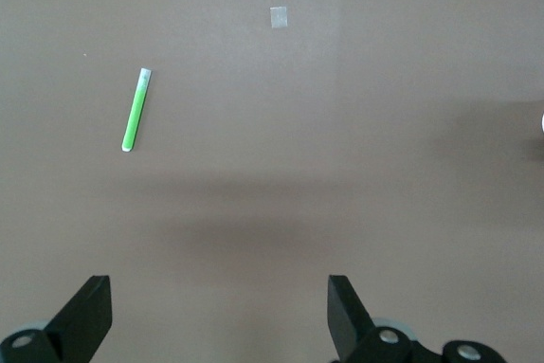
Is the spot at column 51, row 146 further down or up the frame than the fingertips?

up

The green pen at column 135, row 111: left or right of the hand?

left

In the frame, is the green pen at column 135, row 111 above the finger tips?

yes

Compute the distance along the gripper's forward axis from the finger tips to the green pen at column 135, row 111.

0.41 m

